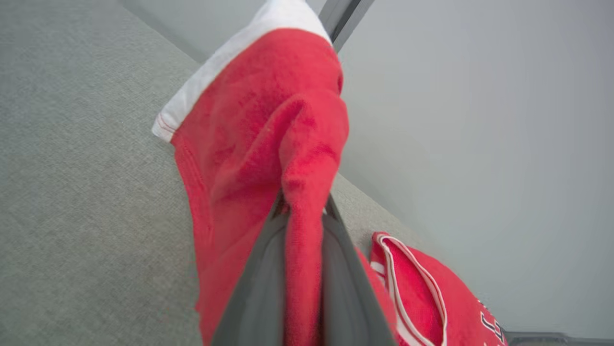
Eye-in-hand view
1. Point x=503, y=64 to point x=406, y=192, how far?
A) 13.5 cm
B) 20.6 cm
C) 31.5 cm
C) 31.5 cm
2. Can you tell me which is farther away, point x=551, y=67 or point x=81, y=211?
A) point x=81, y=211
B) point x=551, y=67
B) point x=551, y=67
3. distance camera point x=393, y=151
A) 52.3 cm
B) 90.3 cm
C) 155.8 cm
A) 52.3 cm
4. the depth at point x=503, y=64?
A) 52.3 cm
B) 36.5 cm
C) 74.8 cm
B) 36.5 cm
